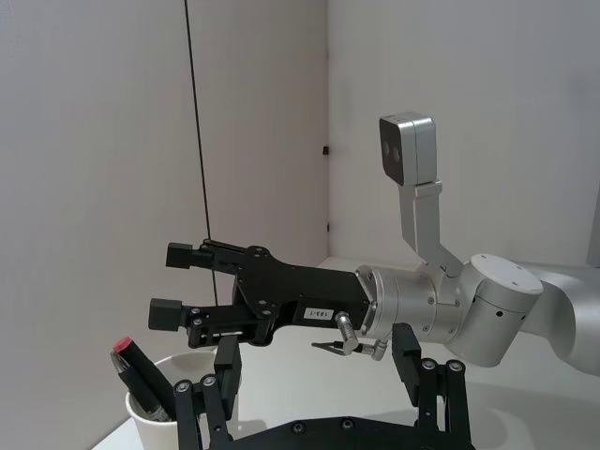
At what distance from the camera does point x=475, y=385 appear?
About 447 millimetres

How far back from the lens is point x=8, y=142?
About 287 millimetres

What distance separates point x=448, y=134 from the camera?
About 688 millimetres

Depth estimate for point x=497, y=21, please.
About 607 millimetres

How far from the camera would you say point x=433, y=245 is?
About 271 millimetres

When you look at this photo, can you tell me which of the two, point x=110, y=302 or point x=328, y=282, is positioned farther away from the camera that took it?
Point x=110, y=302

Tell me how far it is between point x=448, y=134 and point x=497, y=21.
About 195 millimetres

